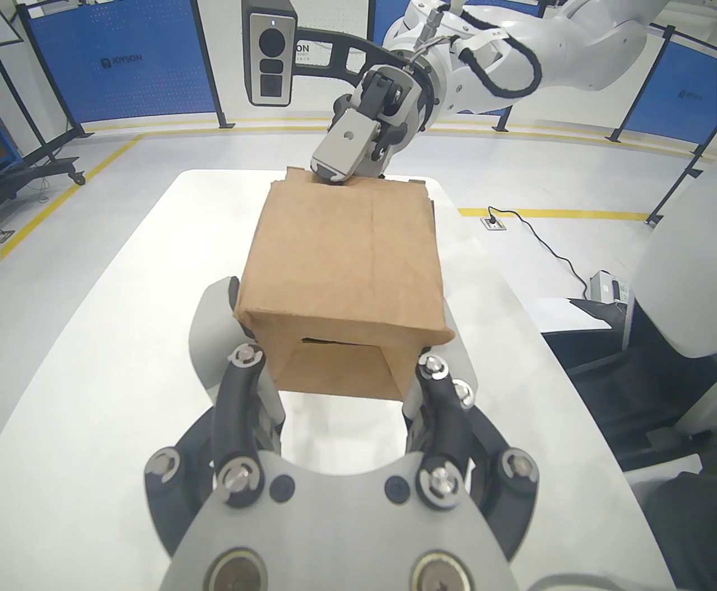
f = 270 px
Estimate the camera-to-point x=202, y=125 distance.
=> approximately 2.66 m
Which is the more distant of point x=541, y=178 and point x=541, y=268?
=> point x=541, y=178
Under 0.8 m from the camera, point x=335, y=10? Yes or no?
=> no
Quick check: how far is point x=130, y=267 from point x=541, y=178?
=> approximately 2.69 m
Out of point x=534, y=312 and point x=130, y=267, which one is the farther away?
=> point x=534, y=312
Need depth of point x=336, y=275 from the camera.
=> approximately 0.11 m
